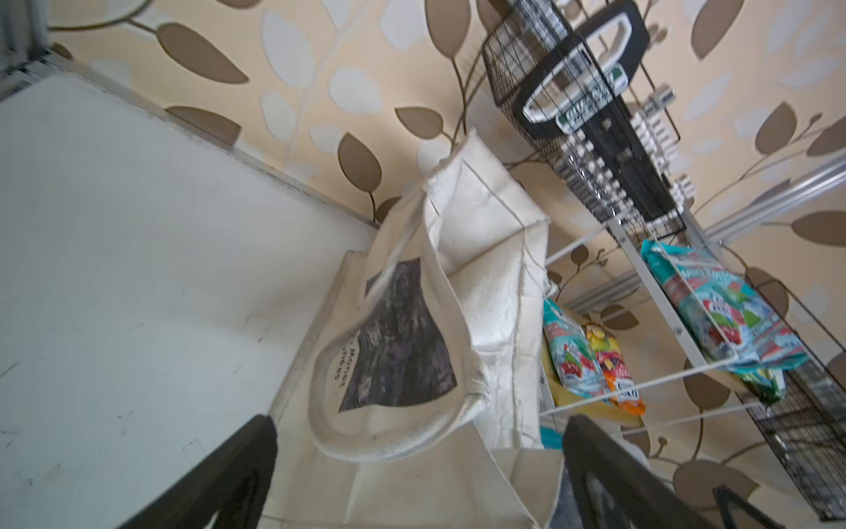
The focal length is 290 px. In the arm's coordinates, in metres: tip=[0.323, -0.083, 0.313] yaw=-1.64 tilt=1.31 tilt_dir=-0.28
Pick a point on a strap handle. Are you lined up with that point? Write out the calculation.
Strap handle: at (388, 446)
Where the gripper would land if lowered straight down: (212, 521)
Gap right in the image ~ 0.037 m
Gap up in the image ~ 0.018 m
Image right, in the arm's axes = (cos(yaw), sin(yaw)) = (cos(-1.64), sin(-1.64)) = (-0.069, -0.998)
Image up, in the arm's axes = (-sin(yaw), cos(yaw)) = (0.998, -0.069)
Move = gap right * image right + gap up * image up = 0.037 * (-0.069, -0.998) + 0.018 * (0.998, -0.069) = (0.015, -0.038) m
Target = tip + move = (0.323, -0.083) + (0.015, -0.038) = (0.338, -0.121) m
Length of the move = sqrt(0.015**2 + (-0.038)**2) = 0.041 m
Lined up (within 0.02 m)? 0.041 >= 0.02, so no
